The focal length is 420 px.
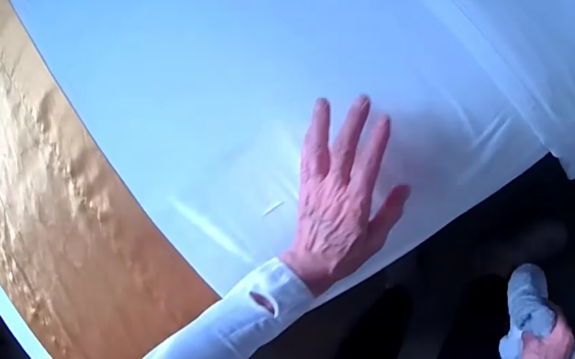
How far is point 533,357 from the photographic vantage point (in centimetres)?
40.3

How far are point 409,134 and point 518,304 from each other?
0.269 metres

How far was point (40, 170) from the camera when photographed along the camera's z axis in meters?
0.576

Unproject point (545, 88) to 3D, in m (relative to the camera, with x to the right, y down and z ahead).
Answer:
(0.227, -0.092, 0.324)

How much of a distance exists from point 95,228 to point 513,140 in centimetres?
53.8

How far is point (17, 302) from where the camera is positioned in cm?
70.3

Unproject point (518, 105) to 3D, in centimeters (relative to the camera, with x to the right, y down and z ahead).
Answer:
(20.8, -7.5, 34.4)

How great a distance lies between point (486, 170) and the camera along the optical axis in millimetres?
396

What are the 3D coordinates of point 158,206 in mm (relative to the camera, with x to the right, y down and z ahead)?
(-160, 28, 502)

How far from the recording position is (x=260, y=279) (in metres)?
0.353

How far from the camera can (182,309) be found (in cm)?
53.5

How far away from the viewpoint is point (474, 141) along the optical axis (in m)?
0.374

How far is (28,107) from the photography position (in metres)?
0.556

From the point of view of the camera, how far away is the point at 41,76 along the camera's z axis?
0.535m
